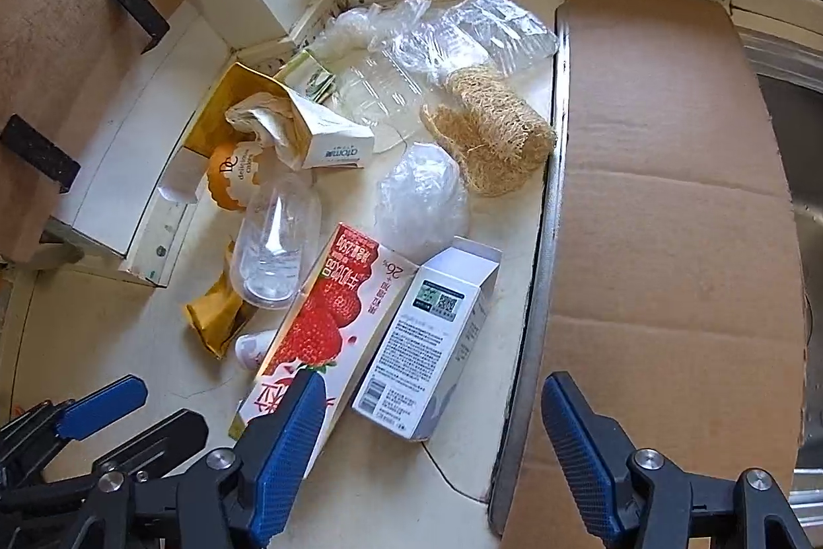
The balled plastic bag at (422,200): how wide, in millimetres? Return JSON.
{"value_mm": 59}

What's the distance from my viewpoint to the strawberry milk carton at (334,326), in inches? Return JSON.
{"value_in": 10}

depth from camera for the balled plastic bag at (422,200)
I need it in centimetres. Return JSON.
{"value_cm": 25}

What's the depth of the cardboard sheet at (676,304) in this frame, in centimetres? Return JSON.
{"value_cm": 20}

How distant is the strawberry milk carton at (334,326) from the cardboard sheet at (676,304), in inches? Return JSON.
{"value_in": 8}

